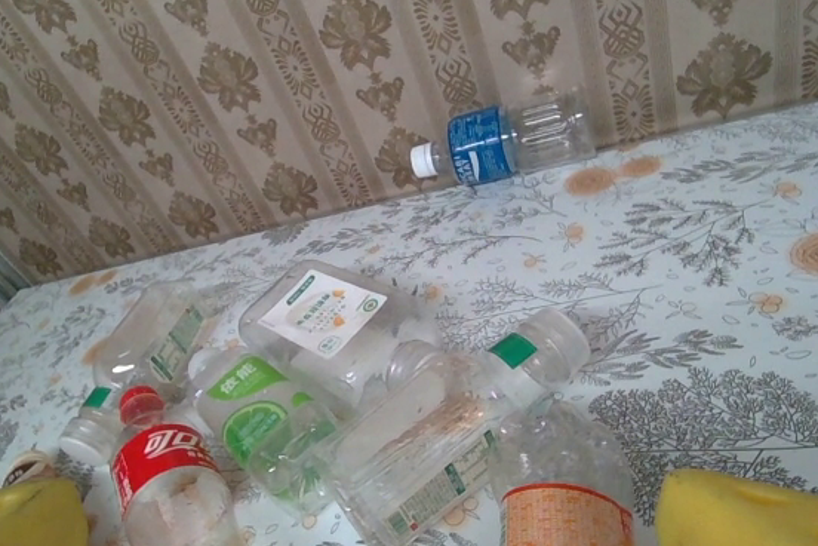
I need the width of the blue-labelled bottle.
Roughly 6.2 centimeters.

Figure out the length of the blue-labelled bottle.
Roughly 15.6 centimeters.

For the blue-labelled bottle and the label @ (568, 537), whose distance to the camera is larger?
The blue-labelled bottle.

